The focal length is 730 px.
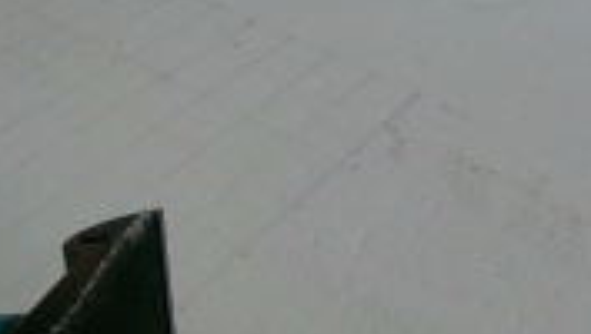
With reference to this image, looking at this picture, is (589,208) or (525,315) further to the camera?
(589,208)

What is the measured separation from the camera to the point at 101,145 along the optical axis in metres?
0.240

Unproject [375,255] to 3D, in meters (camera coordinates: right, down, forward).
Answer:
(0.023, 0.025, 0.201)

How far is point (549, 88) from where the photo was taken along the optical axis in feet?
0.845

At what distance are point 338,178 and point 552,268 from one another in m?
0.069

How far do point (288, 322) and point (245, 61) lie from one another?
12.0 centimetres

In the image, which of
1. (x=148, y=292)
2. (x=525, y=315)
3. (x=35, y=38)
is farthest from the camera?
(x=35, y=38)

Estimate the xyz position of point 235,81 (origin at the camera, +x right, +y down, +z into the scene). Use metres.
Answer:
(-0.021, -0.030, 0.264)

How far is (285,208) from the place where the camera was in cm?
21.5

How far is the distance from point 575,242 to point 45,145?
168 mm

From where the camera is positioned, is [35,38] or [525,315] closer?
[525,315]

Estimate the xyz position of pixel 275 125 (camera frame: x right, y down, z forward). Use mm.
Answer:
(-6, -13, 245)

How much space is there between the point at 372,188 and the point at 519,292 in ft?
0.181

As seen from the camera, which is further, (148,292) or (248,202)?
(248,202)

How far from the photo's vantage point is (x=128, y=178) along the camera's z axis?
0.228 m

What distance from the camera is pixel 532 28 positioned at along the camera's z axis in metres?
0.287

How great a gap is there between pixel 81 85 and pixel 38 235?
73 millimetres

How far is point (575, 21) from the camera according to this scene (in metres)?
0.290

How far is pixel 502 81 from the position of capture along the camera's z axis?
10.25 inches

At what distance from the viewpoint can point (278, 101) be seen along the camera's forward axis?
0.835ft

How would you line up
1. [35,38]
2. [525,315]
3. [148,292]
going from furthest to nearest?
[35,38], [525,315], [148,292]

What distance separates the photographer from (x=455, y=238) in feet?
0.672

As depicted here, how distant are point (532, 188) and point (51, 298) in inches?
6.72
